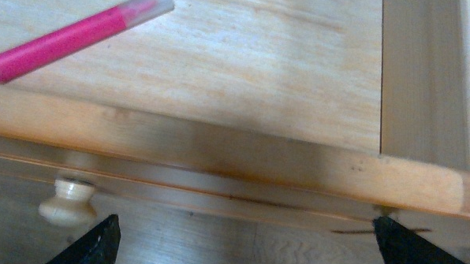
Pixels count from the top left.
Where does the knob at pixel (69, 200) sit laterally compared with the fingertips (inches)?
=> 2.9 in to the left
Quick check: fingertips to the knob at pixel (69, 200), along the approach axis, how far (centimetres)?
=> 3.4 cm
